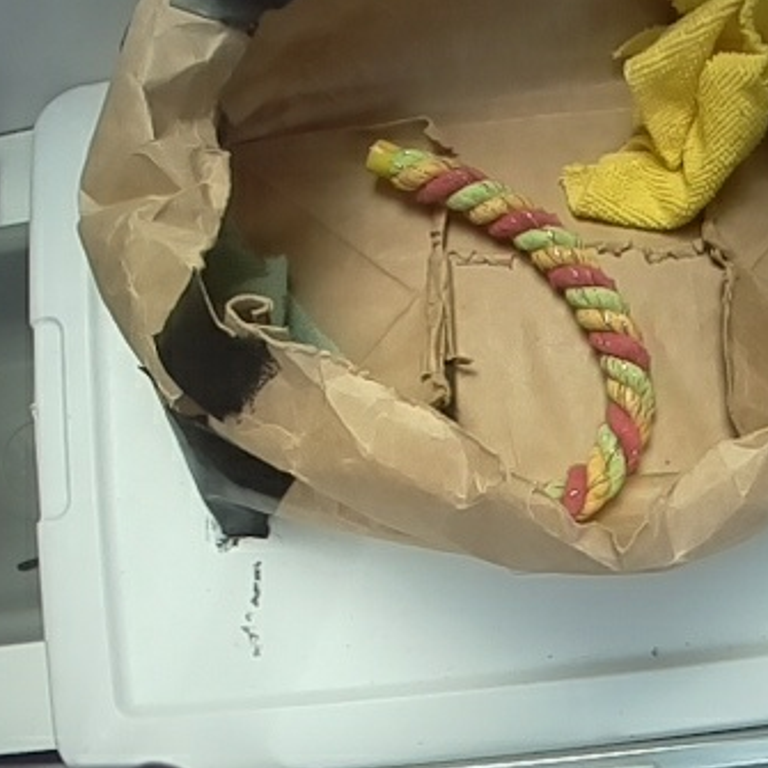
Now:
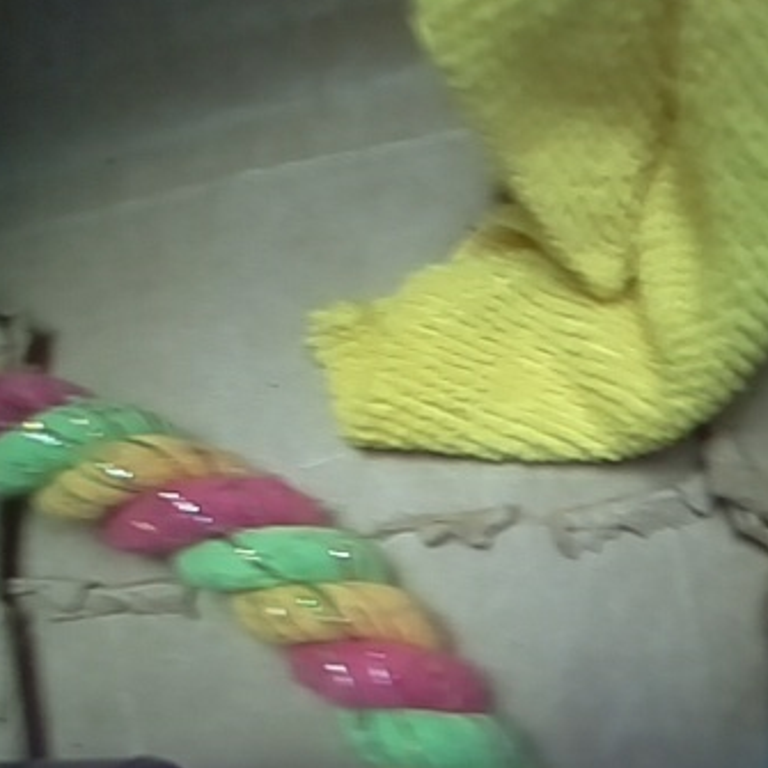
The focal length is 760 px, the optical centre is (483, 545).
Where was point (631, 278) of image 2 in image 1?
[681, 161]
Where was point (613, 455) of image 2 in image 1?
[669, 225]
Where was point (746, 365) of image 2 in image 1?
[715, 188]
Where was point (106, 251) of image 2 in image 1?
[485, 138]
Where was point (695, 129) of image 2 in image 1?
[702, 110]
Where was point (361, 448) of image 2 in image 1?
[577, 216]
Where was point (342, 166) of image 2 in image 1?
[577, 117]
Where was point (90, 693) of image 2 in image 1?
[468, 290]
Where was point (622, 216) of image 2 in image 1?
[679, 138]
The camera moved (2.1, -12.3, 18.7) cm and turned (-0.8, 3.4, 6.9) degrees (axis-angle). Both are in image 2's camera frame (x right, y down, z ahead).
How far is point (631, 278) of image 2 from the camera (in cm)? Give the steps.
Same point in image 1: (681, 161)
Lens distortion: too large to triangulate
Estimated depth ~ 10.0 cm
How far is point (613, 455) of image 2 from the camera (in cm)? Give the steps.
Same point in image 1: (669, 225)
Lens distortion: small
Without the rotation = (669, 225) rotated by (0.8, -3.4, -6.9) degrees = (583, 199)
Shift in y = 199 - 455 = -256 px
Pixels from centre = 199 - 545 = -346 px
Depth = (focal length * move down - pixels from centre * move ahead) / shift = (760 * (-12.3) - (-346) * 18.7) / (-256) = (-9348 - (-6470.2)) / (-256) = -2877.8 / (-256) = 11.2 cm
